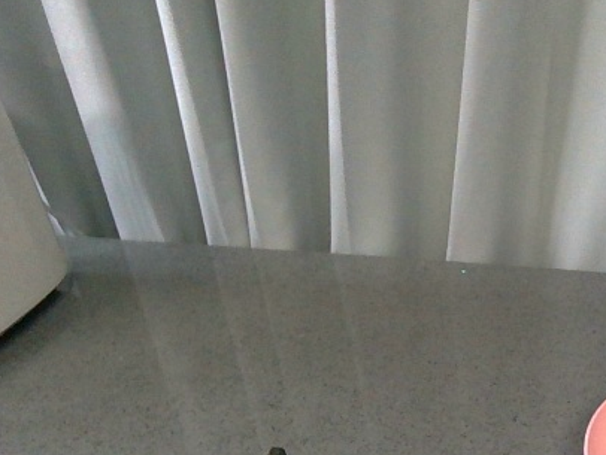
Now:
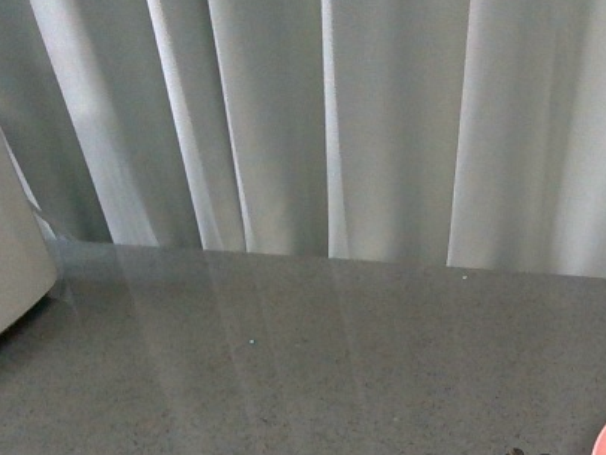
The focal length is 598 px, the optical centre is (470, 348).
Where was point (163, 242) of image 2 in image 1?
[169, 237]
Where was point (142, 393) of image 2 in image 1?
[152, 380]
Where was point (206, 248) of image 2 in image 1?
[211, 243]
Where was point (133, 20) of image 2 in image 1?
[142, 21]
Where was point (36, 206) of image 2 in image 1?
[46, 204]
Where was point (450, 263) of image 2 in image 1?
[449, 257]
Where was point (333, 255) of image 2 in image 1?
[335, 250]
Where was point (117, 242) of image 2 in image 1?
[124, 238]
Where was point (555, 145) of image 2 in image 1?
[552, 142]
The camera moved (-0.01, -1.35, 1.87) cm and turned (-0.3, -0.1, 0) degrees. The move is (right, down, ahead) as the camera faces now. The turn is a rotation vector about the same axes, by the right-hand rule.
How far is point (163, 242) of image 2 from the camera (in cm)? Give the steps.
Match in image 1: (169, 237)
Lens distortion: small
Without the rotation = (169, 237) rotated by (0.3, 0.1, 0) degrees = (170, 234)
Disparity in y = 234 - 242 = -8 px, too small to triangulate
Estimated depth ~ 79.0 cm
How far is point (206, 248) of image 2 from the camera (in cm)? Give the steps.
Match in image 1: (211, 243)
Lens distortion: small
Without the rotation = (211, 243) rotated by (0.3, 0.1, 0) degrees = (212, 240)
Disparity in y = 240 - 248 = -8 px, too small to triangulate
Estimated depth ~ 78.4 cm
